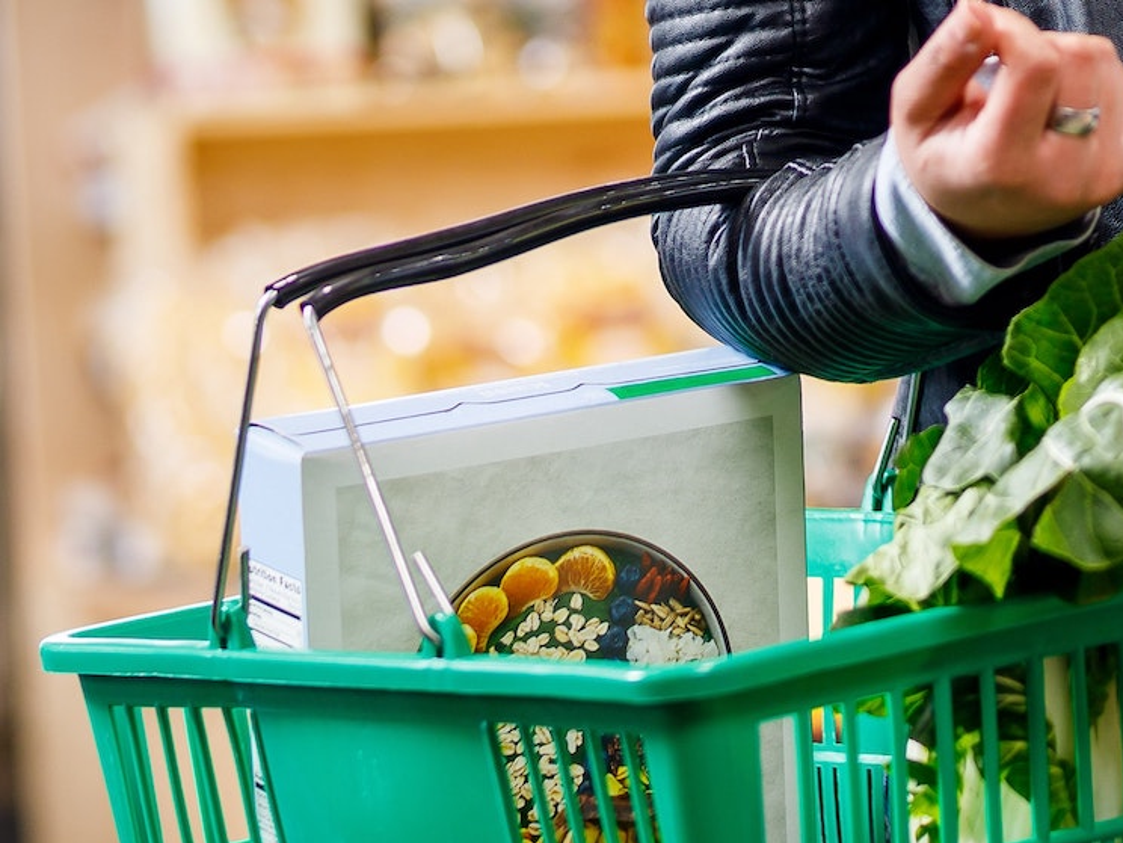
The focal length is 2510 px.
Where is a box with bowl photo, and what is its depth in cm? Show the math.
Position in the image: (544, 520)
Edges: (245, 534), (802, 506)
Apparent size = √((802 − 245)² + (534 − 506)²) = 558 px
Physical size ≈ 23.0 cm
Distance = focal length × physical size ÷ apparent size = 2510 × 23.0 ÷ 558 = 103.5 cm
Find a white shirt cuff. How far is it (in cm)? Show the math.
Position in the image: (942, 242)
Edges: (876, 210), (1030, 268)
Apparent size = √((1030 − 876)² + (268 − 210)²) = 165 px
Physical size ≈ 6.0 cm
Distance = focal length × physical size ÷ apparent size = 2510 × 6.0 ÷ 165 = 91.3 cm
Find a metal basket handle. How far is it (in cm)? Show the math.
Position in the image: (423, 271)
Edges: (210, 620), (753, 171)
Apparent size = √((753 − 210)² + (620 − 171)²) = 705 px
Physical size ≈ 26.7 cm
Distance = focal length × physical size ÷ apparent size = 2510 × 26.7 ÷ 705 = 95.1 cm
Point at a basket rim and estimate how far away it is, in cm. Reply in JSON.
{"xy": [729, 673], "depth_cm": 82.6}
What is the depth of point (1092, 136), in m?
0.870
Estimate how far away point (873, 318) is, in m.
0.982
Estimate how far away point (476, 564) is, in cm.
101.3
